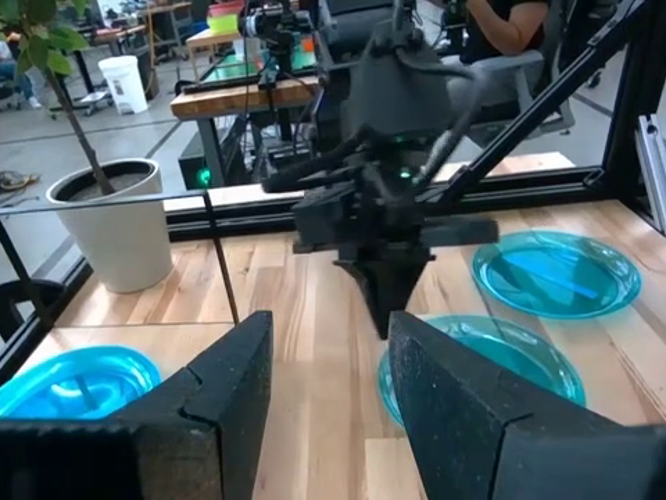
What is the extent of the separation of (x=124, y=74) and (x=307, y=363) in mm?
5171

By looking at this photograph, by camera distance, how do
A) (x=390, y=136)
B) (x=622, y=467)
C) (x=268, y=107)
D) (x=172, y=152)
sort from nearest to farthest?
1. (x=622, y=467)
2. (x=390, y=136)
3. (x=268, y=107)
4. (x=172, y=152)

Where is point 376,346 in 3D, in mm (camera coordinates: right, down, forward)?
(41, 93, 438)

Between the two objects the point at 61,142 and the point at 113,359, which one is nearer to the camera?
the point at 113,359

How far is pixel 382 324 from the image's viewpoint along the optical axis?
392 millimetres

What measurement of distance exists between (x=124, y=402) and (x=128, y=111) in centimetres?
519.1

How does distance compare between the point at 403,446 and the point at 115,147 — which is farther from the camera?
the point at 115,147

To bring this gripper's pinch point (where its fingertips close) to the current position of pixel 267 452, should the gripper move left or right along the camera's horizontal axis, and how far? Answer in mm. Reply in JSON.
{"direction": "left", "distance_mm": 53}

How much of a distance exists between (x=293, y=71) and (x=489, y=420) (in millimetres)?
1776

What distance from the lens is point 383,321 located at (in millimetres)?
390

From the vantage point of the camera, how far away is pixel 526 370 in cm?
39.6

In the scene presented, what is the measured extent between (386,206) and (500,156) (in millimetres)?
340

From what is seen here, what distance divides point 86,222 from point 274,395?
0.290 m

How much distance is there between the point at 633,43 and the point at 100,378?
0.652 metres

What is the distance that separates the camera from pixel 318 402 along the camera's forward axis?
1.267ft

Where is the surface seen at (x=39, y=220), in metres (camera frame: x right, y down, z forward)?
(-2.043, -0.208, 2.953)

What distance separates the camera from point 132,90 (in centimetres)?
472.3

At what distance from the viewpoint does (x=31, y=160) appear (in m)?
3.921

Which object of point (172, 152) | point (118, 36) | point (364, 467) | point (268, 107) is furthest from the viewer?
point (118, 36)

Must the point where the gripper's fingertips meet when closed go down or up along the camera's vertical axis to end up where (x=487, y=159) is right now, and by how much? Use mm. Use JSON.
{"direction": "up", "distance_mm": 138}

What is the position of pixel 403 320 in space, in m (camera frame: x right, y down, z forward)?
(0.015, 0.016, 0.101)

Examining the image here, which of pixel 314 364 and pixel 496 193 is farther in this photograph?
pixel 496 193

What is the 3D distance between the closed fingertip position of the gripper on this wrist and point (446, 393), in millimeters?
38

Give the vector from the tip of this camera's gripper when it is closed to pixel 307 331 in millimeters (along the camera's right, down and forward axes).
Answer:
(-28, 64, 355)

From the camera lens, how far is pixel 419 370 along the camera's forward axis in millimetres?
86

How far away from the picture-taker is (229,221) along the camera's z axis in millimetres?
660

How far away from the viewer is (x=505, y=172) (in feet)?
2.342
